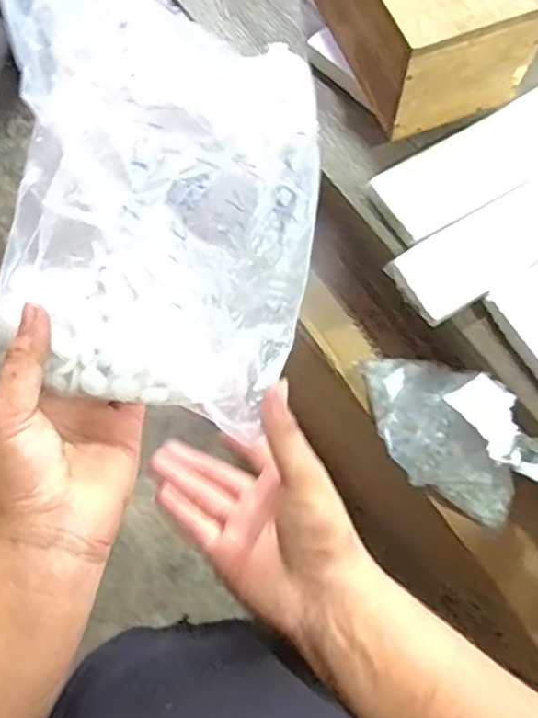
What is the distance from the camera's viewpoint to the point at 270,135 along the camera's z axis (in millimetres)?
413

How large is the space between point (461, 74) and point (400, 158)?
5.23 inches

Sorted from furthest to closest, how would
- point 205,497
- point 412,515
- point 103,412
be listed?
1. point 412,515
2. point 205,497
3. point 103,412

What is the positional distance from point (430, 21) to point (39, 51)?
19.88 inches

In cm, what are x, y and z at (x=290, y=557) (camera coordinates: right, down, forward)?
(1.2, 11.6, 38.9)

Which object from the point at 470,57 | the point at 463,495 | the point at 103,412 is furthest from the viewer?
the point at 463,495

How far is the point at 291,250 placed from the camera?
44.2 cm

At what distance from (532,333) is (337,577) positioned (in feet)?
1.55

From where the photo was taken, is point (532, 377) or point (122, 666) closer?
point (122, 666)

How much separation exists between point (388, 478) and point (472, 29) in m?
0.90

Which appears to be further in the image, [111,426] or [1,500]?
[111,426]

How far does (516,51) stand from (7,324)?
67.7 centimetres

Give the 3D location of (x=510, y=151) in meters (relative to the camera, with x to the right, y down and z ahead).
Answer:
(0.317, -0.273, 0.811)

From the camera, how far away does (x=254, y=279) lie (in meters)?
0.43

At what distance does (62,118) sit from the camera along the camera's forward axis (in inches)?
13.49

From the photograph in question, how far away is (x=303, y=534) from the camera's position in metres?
0.39

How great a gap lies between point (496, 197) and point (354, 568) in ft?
1.88

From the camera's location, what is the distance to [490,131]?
2.710 feet

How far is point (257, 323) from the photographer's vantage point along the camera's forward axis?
1.398 feet

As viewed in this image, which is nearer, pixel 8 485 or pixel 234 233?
pixel 8 485

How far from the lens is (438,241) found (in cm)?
77.8

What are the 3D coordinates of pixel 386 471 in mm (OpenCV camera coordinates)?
(242, 227, 1344)

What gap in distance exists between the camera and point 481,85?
77.8 centimetres
